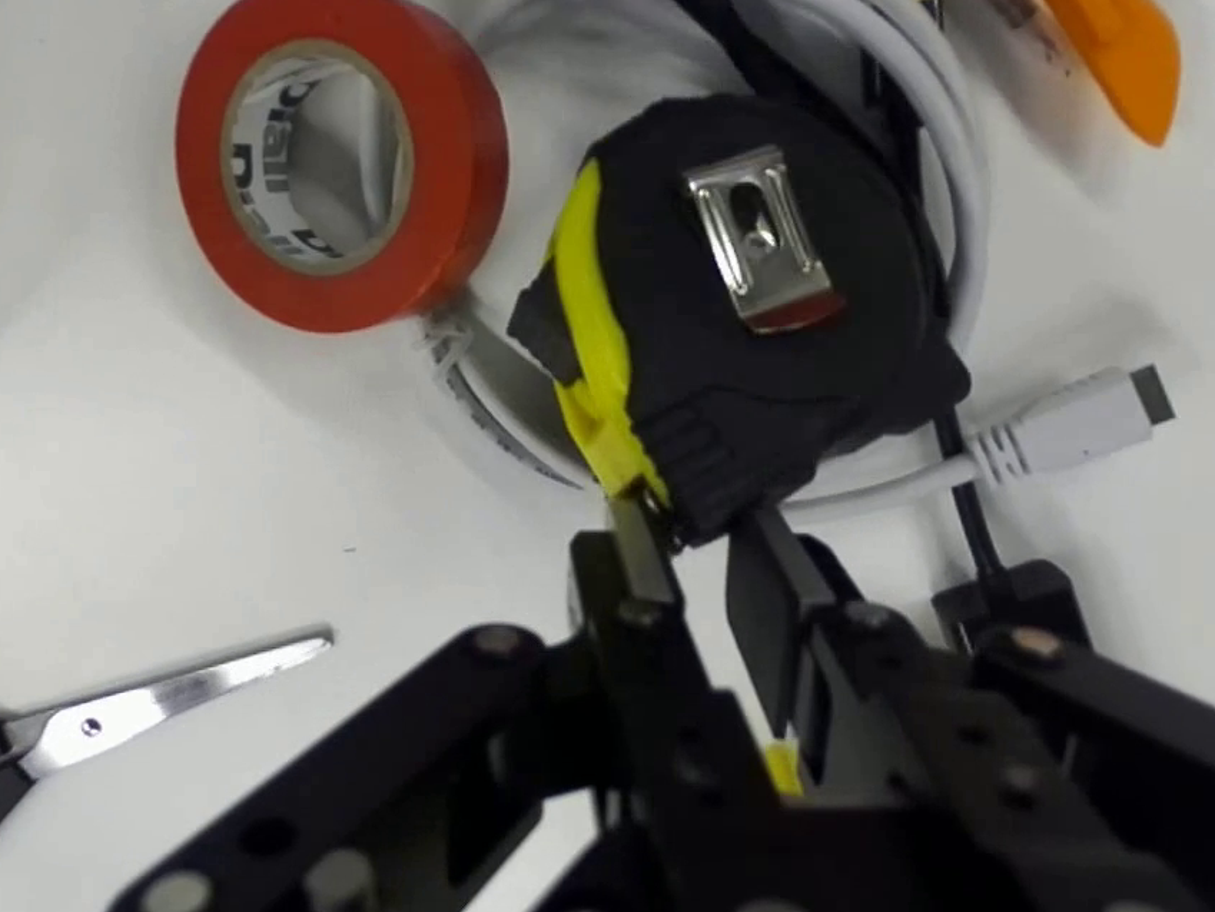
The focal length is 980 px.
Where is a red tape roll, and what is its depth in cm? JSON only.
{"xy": [460, 179], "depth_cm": 17.9}
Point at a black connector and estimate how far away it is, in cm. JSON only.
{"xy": [1011, 607], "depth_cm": 21.6}
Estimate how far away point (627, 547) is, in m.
0.143
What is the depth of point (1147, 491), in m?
0.217
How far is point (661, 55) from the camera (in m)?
0.202
